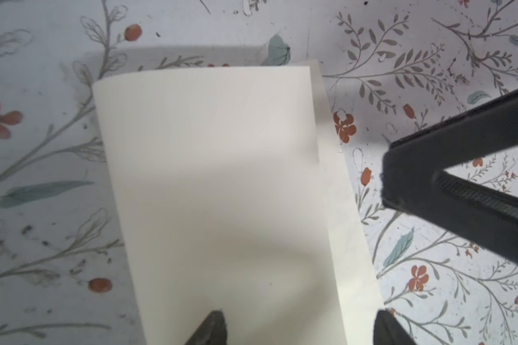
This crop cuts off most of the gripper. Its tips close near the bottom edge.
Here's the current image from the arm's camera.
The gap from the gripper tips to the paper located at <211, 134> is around 7.6 centimetres.
